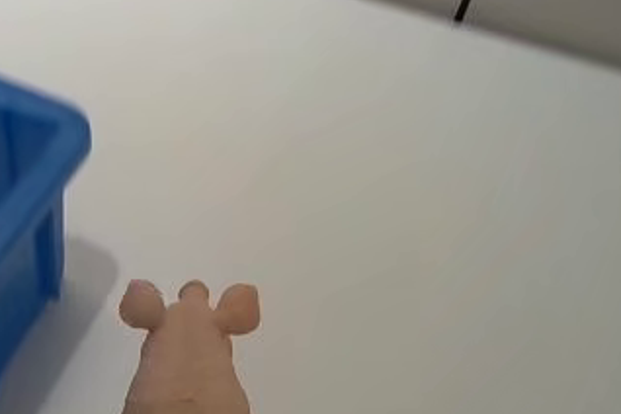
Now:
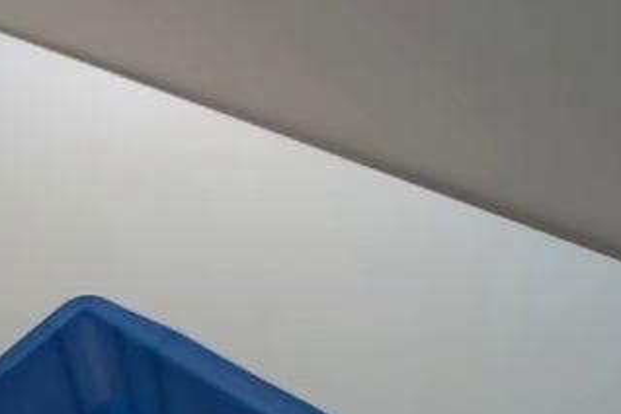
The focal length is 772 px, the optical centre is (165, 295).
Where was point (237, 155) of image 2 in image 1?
out of view
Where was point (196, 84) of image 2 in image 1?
out of view
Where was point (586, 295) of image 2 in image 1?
[249, 2]
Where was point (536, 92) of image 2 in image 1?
out of view
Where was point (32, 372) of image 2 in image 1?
out of view
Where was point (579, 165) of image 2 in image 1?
out of view
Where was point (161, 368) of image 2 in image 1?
out of view
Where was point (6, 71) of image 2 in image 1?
out of view
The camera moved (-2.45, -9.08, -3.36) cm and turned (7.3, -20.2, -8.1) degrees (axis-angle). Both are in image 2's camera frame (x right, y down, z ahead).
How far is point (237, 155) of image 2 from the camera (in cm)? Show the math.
Match in image 1: out of view, so can't triangulate
Depth ≈ 55.1 cm
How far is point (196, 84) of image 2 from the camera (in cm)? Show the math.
Match in image 1: out of view, so can't triangulate
Depth ≈ 61.5 cm
